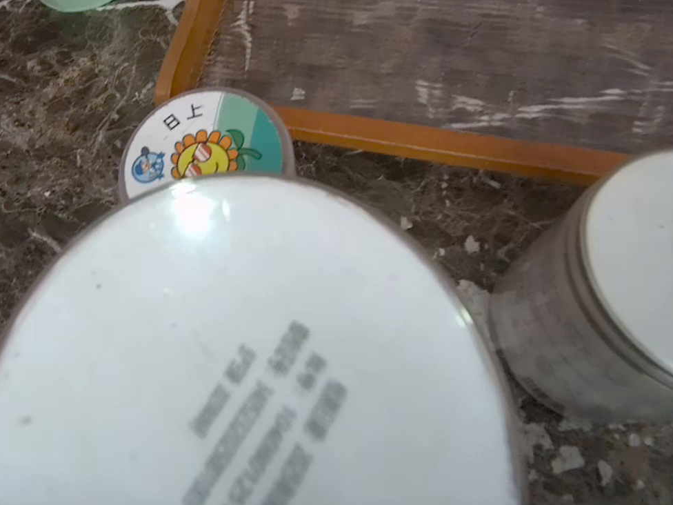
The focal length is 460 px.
Distance, the white-lidded jar seen at (235, 399) to the spot at (542, 287)? Tell me briefly.
Somewhere around 173mm.
What's the distance between the spot at (183, 2) and the spot at (442, 431)? Tell me briefly.
approx 376mm
Judging by depth only, is the spot at (447, 17) nearer to the viewer than the spot at (122, 305)?
No
I need to know: is the spot at (542, 287) over 280mm from the camera?
No
